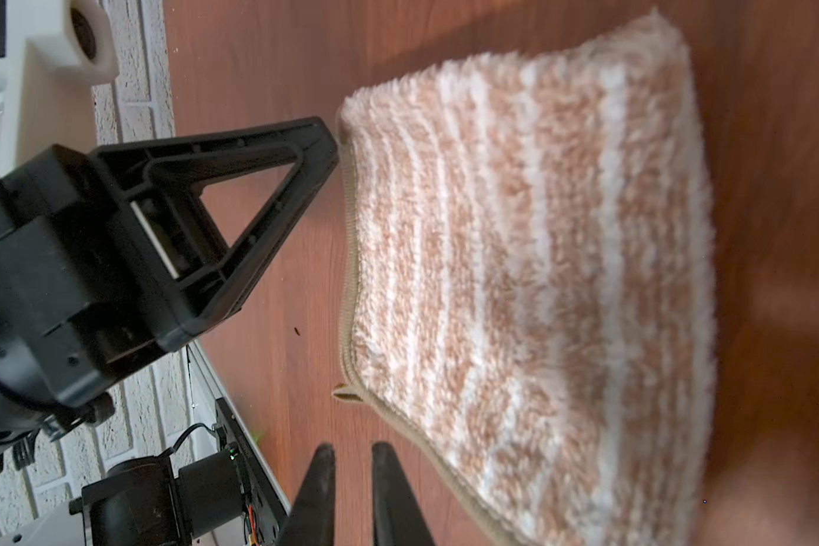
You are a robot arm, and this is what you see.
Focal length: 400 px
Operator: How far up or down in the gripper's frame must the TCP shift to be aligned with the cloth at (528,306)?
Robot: Up 1.0 inches.
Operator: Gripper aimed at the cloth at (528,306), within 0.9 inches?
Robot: No.
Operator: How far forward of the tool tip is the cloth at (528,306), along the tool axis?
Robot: Approx. 1.1 inches.
